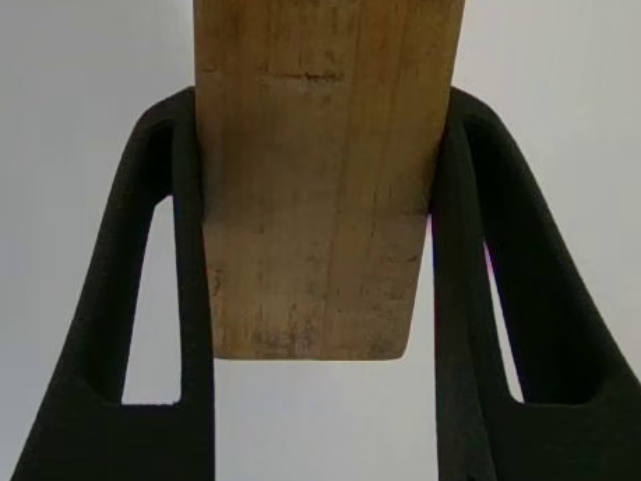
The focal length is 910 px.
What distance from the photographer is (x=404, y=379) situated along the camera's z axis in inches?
16.77

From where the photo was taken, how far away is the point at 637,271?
437 mm

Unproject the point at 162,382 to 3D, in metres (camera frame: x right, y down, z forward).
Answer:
(-0.067, 0.059, 0.379)

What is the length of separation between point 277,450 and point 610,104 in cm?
21.1

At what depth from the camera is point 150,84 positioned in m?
0.331

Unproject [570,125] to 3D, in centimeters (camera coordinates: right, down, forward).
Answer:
(10.5, -5.0, 39.5)

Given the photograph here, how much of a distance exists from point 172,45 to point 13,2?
0.060 m

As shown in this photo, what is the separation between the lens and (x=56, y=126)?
0.327 m

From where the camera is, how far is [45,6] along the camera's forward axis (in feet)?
1.011

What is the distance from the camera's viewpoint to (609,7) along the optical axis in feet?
1.238

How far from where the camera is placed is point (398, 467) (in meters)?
0.445

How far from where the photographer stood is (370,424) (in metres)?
0.430

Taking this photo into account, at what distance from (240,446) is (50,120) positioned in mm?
173
